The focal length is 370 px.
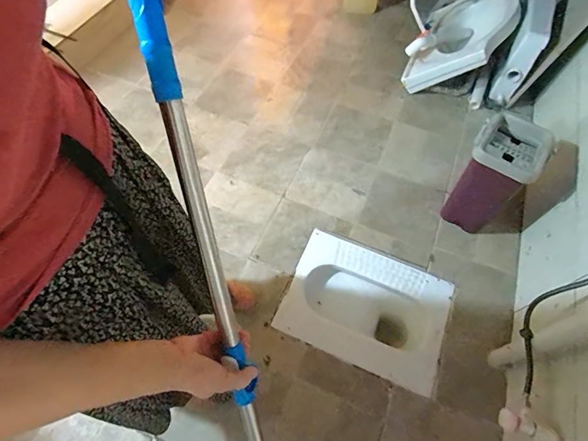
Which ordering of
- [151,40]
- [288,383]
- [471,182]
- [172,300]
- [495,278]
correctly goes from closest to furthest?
[151,40]
[172,300]
[288,383]
[495,278]
[471,182]

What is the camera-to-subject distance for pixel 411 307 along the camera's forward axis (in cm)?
124.4

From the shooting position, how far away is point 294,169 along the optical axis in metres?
1.496

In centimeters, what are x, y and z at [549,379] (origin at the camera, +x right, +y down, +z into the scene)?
(62.6, 39.1, 91.0)

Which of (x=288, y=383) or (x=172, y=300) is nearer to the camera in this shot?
(x=172, y=300)

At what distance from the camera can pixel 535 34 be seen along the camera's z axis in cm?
145.5

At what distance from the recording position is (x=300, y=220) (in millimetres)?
1352

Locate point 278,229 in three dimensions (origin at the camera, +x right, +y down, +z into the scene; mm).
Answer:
(-56, 33, 1331)

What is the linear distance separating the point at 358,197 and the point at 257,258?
1.449 ft

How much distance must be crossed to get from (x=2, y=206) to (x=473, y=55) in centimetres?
160.5

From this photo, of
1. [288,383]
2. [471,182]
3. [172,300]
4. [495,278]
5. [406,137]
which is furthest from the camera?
[406,137]

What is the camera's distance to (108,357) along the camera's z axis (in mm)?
390

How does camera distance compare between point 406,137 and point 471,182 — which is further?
point 406,137

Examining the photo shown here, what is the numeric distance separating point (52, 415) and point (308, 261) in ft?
3.246

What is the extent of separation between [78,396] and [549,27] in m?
1.833

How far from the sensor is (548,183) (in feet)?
3.966

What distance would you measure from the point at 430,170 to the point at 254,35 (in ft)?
3.935

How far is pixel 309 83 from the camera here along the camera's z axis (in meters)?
1.751

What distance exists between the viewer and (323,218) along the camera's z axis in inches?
53.52

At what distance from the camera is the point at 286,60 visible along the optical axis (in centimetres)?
186.3

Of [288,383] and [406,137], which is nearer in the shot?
[288,383]

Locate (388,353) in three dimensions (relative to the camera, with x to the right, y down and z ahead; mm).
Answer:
(297, 417, 1159)

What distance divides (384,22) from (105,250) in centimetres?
188.8
